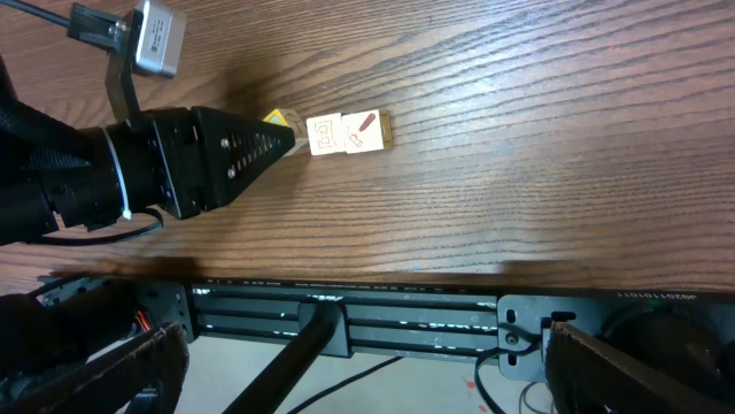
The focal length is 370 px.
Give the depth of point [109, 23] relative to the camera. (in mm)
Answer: 228 mm.
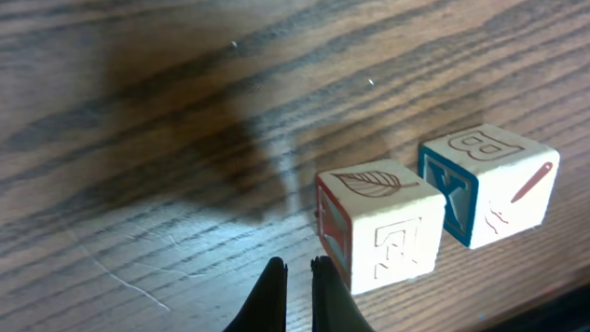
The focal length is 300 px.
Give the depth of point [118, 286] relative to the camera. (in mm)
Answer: 104 mm.
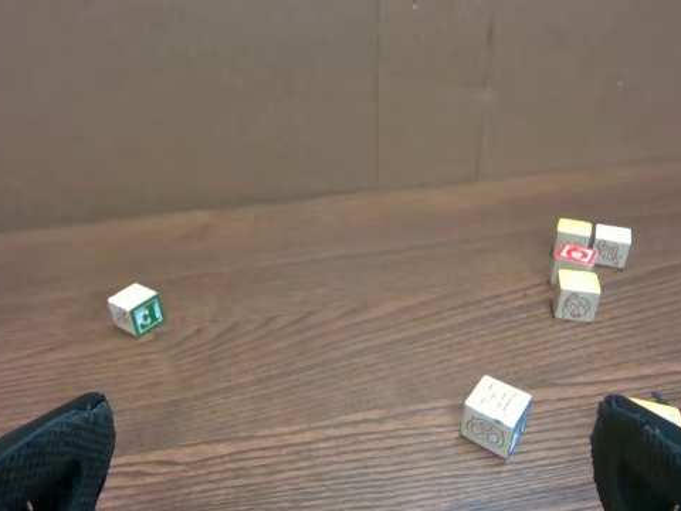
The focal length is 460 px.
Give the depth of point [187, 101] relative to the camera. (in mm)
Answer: 541 mm.
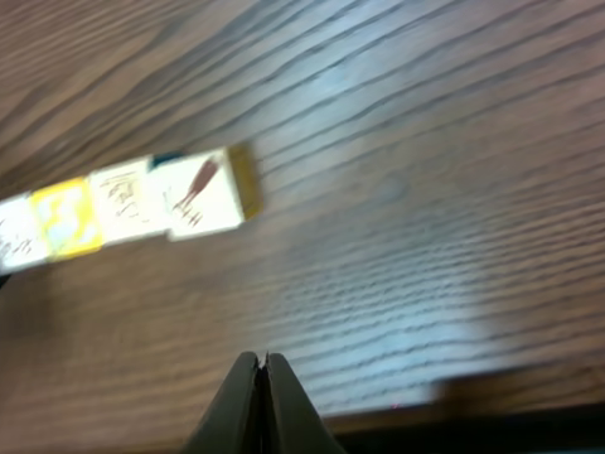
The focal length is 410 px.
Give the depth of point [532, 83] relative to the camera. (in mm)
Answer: 156 mm.
